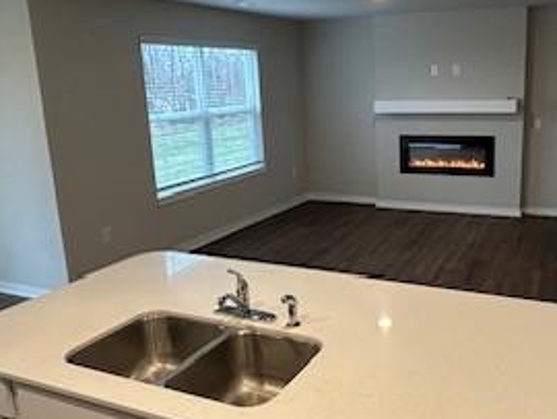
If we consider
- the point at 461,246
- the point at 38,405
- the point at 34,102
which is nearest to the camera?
the point at 38,405

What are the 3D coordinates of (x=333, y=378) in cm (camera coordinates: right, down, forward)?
(16, 46, 147)

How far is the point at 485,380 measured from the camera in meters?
1.37

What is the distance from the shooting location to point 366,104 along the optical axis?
6601 millimetres

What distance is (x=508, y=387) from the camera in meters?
1.34

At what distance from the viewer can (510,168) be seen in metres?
5.74

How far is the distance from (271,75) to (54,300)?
4685mm

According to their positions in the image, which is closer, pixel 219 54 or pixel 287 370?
pixel 287 370

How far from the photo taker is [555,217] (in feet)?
18.5

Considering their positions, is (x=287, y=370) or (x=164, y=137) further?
(x=164, y=137)

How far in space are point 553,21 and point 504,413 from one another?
535 centimetres

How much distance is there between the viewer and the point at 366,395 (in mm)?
1377

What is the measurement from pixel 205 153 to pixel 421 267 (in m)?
2.55

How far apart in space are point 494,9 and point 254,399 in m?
5.11

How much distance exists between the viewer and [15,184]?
176 inches

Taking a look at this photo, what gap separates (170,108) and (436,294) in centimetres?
392

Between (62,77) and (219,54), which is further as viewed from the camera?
(219,54)

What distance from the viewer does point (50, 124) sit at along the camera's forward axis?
4.18m

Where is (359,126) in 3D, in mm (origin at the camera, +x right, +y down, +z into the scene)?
(1079, -1050, 6701)

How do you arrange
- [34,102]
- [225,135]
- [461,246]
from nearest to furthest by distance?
1. [34,102]
2. [461,246]
3. [225,135]

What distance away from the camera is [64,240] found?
4355mm

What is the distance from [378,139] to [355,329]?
4994mm

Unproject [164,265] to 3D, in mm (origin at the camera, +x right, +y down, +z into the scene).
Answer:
(-468, 239, 2489)
